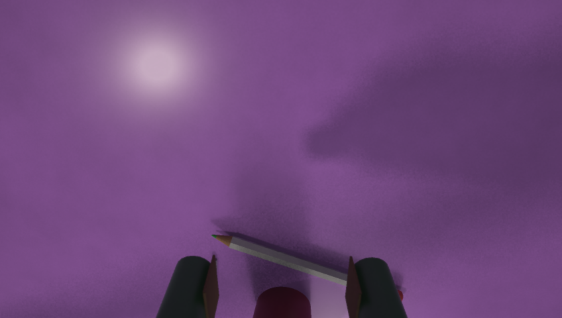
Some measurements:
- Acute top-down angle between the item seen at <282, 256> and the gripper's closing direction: 19 deg
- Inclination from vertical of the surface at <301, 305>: 3 deg
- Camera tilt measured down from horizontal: 63 deg
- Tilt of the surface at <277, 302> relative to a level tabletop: 87 deg
